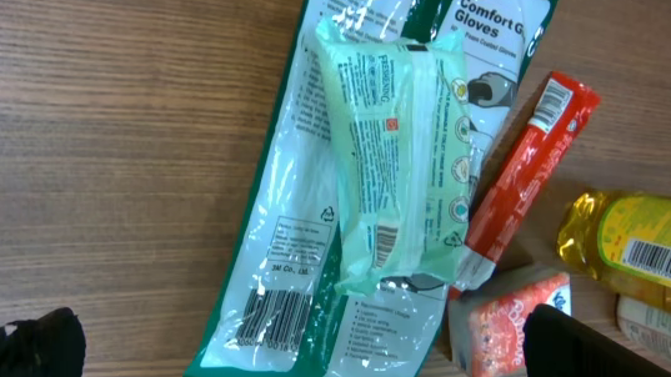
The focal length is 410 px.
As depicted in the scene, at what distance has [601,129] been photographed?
11.10 inches

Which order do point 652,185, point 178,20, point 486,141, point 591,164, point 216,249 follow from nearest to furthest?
point 178,20
point 216,249
point 486,141
point 591,164
point 652,185

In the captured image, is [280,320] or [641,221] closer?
[280,320]

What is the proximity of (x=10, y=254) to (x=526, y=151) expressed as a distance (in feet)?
0.908

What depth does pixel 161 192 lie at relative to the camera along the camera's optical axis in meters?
0.192

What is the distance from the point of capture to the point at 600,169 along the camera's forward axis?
11.30 inches

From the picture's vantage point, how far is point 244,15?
7.63 inches

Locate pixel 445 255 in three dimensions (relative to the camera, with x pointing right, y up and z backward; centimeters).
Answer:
(5.4, -3.3, -20.4)

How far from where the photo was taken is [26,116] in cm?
16.9

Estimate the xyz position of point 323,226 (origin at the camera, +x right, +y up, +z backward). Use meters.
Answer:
(-0.007, -0.019, -0.205)

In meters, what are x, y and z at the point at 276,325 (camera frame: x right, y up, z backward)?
(-0.030, -0.070, -0.206)

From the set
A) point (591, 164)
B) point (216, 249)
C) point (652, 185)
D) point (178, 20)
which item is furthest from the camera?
point (652, 185)

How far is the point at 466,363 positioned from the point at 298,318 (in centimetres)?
11.4

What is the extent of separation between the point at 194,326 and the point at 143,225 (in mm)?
59

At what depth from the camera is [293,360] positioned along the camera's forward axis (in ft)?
0.701

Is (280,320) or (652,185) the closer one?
(280,320)

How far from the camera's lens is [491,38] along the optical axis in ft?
0.727

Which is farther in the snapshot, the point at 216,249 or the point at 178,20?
the point at 216,249

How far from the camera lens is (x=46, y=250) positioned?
179mm

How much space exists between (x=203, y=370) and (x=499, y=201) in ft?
0.622

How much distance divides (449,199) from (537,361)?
0.122m

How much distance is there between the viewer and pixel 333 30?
182mm

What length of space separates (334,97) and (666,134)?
27.1 cm
